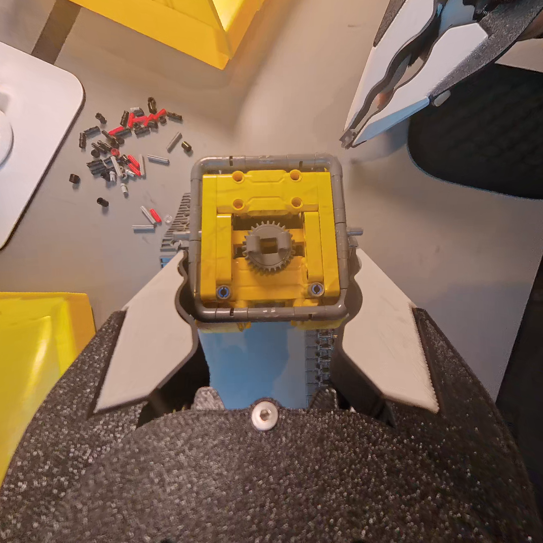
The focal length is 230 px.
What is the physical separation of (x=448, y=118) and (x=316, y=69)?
151 millimetres

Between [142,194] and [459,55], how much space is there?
29.8cm

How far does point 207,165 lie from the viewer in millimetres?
129

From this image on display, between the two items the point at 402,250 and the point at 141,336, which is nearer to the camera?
the point at 141,336

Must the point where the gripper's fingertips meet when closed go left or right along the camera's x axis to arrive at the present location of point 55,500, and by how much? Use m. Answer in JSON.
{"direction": "left", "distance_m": 0.041}

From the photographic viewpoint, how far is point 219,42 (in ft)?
0.728

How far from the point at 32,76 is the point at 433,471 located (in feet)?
1.473

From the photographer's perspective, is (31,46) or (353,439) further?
(31,46)

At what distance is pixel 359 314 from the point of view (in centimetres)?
8.6

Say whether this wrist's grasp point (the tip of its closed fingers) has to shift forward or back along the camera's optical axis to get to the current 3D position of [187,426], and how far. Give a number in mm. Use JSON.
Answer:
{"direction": "back", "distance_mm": 103}

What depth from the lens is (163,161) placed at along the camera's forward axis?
0.251 m

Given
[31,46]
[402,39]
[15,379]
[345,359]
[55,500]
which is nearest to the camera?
[55,500]

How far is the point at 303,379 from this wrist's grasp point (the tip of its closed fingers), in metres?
0.155

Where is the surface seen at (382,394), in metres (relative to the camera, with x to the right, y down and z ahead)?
(0.029, 0.033, 0.060)

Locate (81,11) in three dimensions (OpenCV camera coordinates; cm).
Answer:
(-22.1, -30.3, 26.6)

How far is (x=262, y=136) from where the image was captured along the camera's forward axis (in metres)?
0.255

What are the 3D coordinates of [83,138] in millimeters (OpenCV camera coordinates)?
(-207, -146, 251)

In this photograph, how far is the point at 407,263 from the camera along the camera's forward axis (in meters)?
0.244

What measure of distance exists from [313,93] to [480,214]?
0.745 ft

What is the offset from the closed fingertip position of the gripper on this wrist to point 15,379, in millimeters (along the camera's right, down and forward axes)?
(-264, 126, 82)

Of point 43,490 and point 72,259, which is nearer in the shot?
point 43,490

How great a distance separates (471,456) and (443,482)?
0.043 feet

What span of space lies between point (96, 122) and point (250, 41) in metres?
0.198

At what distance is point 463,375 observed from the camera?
2.56 inches

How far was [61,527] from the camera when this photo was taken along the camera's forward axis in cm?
3.8

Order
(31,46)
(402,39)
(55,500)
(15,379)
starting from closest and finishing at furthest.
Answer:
(55,500), (402,39), (15,379), (31,46)

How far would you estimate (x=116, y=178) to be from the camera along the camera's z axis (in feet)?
0.828
